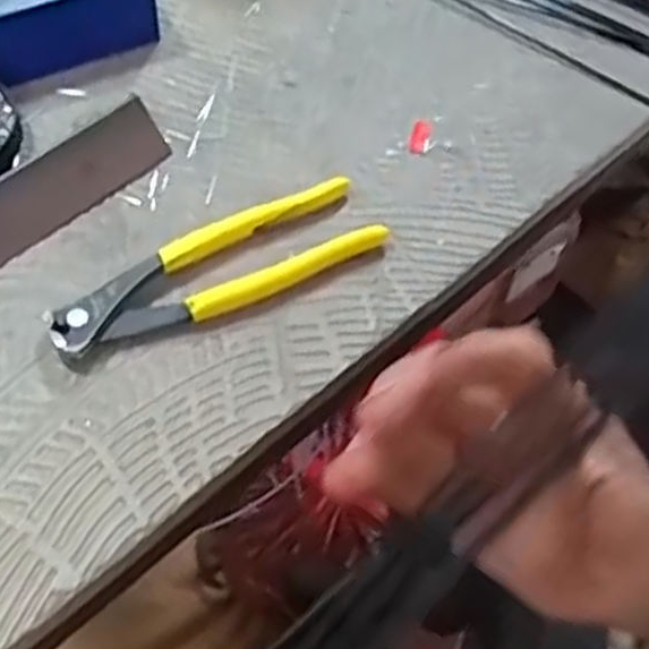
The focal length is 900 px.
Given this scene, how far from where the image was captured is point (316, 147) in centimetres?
49.2

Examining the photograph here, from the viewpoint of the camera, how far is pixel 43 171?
0.458 meters

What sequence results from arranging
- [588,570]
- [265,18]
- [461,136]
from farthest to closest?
[265,18], [461,136], [588,570]

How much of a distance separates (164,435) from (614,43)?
36.2cm

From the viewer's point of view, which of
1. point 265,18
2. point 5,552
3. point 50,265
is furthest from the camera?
point 265,18

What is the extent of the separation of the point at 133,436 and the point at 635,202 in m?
1.054

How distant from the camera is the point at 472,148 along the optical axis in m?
0.492

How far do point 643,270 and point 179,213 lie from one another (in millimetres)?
984

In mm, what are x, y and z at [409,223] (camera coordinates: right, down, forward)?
(43, -52, 461)

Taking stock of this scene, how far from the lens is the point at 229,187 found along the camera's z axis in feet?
1.559

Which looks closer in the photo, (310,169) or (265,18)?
(310,169)

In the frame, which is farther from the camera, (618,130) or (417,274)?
(618,130)

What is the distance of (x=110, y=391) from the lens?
40.0 centimetres

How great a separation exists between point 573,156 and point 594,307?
3.097 feet

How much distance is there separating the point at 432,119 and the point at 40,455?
27.7 centimetres

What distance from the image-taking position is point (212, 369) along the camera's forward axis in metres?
0.408

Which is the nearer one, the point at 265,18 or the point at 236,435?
the point at 236,435

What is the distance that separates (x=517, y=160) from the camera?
0.487 meters

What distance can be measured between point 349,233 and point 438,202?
57mm

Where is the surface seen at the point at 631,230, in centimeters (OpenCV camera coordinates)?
(43.0, -13.3, 127.4)

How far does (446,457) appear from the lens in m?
0.291

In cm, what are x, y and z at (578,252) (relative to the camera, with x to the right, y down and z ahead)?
(36.9, -10.6, 132.0)

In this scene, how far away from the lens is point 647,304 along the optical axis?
1340 mm
